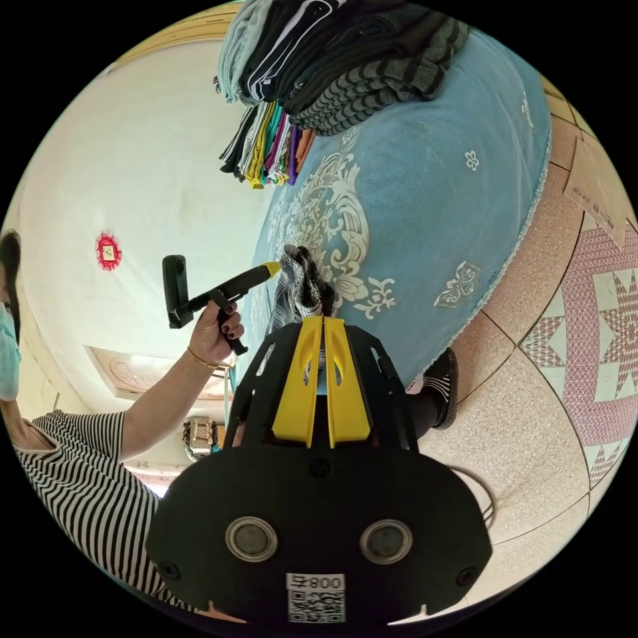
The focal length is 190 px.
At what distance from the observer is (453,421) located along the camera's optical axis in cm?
68.4

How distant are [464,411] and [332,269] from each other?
3.076 feet

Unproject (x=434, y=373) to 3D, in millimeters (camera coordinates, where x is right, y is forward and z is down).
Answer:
(540, 764, 223)

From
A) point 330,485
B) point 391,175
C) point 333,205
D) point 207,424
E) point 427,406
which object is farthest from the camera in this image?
point 207,424

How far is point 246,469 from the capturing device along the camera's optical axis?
43 mm

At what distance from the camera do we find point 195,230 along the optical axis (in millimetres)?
1131

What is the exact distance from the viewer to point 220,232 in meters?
1.228

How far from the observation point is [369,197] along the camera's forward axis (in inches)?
9.51

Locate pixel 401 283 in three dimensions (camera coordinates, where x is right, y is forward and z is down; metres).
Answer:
(0.137, 0.290, -0.071)

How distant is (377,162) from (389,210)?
8.8 centimetres

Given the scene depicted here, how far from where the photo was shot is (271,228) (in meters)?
0.953

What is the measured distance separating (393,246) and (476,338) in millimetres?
774

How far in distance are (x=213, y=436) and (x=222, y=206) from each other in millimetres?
3776

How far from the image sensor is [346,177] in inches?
11.18

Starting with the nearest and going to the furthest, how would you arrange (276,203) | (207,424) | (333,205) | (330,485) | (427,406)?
(330,485) < (333,205) < (427,406) < (276,203) < (207,424)

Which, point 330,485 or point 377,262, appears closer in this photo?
point 330,485

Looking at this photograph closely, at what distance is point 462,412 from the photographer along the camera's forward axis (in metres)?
0.693

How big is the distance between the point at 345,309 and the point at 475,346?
30.75 inches

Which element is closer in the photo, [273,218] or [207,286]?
[273,218]

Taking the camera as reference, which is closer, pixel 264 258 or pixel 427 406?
pixel 427 406

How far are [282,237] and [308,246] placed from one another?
13.21 inches

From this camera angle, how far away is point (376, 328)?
0.346 metres

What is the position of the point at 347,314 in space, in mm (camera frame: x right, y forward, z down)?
(50, 328, -21)
